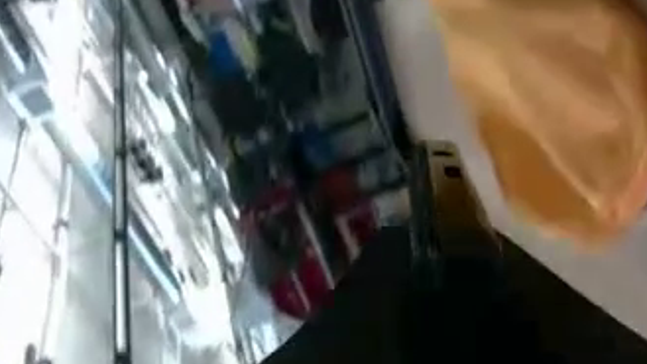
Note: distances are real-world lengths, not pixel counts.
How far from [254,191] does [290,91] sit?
2.821ft

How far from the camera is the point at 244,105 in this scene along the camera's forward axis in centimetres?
517.6

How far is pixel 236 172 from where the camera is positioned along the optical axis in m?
5.25

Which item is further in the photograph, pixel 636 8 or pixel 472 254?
pixel 636 8

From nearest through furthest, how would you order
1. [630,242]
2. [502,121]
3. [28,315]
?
[630,242] → [502,121] → [28,315]

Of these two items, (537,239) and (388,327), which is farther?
(537,239)

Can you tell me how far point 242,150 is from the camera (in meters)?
5.23

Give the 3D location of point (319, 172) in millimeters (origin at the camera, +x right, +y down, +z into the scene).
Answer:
(-18, -86, 5226)

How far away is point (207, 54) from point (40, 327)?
2.25m

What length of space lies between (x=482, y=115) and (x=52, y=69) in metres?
4.88

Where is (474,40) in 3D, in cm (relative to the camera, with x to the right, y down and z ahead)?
(7.9, -7.4, 32.3)

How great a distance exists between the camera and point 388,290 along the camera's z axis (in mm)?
79

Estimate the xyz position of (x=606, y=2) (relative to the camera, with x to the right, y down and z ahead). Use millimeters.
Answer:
(110, -69, 234)

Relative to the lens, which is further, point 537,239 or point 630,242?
point 537,239

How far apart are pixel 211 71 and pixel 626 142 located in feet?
16.44

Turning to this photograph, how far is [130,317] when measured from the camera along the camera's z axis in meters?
4.83

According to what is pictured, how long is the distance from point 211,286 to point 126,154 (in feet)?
4.08

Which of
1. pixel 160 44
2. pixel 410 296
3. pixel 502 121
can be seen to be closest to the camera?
pixel 410 296

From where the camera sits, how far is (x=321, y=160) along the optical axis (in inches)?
205.50

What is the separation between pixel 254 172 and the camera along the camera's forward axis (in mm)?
5240

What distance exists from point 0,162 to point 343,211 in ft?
8.06

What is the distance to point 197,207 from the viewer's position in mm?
5251

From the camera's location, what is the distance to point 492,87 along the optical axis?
35.5 cm
